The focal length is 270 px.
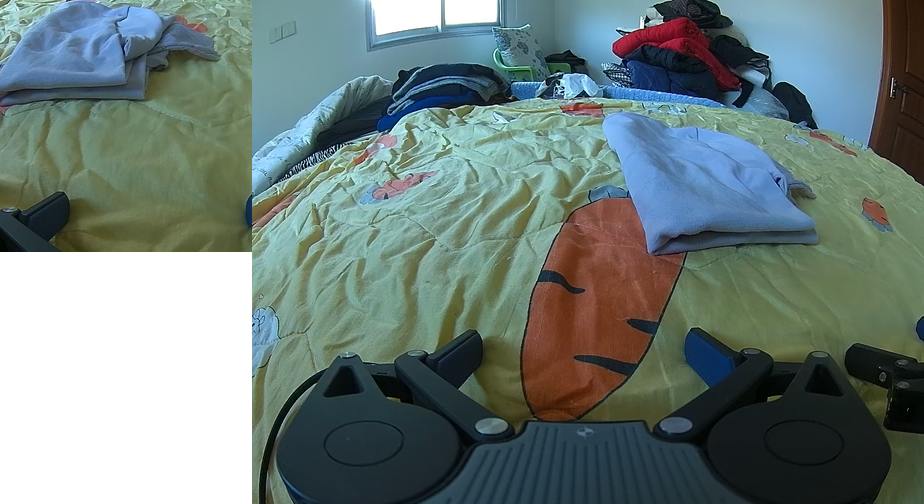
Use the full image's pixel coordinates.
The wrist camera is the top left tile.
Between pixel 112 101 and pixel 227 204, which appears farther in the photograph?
pixel 112 101

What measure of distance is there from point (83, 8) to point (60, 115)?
24.7 cm

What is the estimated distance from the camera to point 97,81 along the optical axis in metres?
0.22

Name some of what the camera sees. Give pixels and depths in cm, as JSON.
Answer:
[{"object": "yellow carrot-print quilt", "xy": [201, 143], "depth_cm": 18.3}, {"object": "lilac garment", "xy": [69, 62], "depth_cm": 25.1}]

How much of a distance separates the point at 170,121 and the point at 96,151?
61 millimetres

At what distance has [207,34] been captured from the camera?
0.36 meters

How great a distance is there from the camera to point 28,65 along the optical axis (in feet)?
0.81

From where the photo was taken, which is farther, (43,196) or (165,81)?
(165,81)

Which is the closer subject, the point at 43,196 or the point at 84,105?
the point at 43,196

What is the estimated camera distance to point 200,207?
14.2 cm

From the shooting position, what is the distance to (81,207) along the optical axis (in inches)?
5.81

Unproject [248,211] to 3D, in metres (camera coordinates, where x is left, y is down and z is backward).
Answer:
(-0.064, 0.046, -0.130)

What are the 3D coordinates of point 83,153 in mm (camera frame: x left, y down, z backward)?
(29, 18, -183)

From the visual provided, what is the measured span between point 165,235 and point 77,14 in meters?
0.34

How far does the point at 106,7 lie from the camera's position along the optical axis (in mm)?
415

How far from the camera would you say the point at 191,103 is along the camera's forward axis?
0.23m

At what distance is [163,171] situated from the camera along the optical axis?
0.539ft
